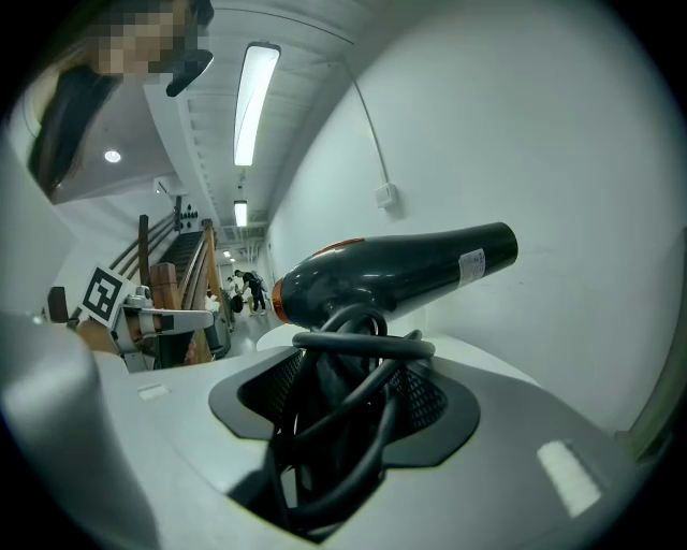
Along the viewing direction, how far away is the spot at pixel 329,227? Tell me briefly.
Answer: Close to 3.8 ft.
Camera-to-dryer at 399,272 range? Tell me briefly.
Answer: Roughly 0.4 ft from the viewpoint.
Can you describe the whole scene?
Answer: A black hair dryer with its cord wrapped around it is in the foreground, close to pale gripper parts with dark textured pads. Behind it are a white wall, a staircase with wooden railings, and people further back under bright ceiling lights. A partly visible person with a blurred face is at the top left.
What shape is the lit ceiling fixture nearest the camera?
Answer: A long, narrow rectangle
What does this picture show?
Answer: A fisheye view of a black hair dryer with its cord wrapped around the handle, in a white-walled indoor space with a staircase behind it.
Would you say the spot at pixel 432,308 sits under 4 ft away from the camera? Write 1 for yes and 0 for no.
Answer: 1
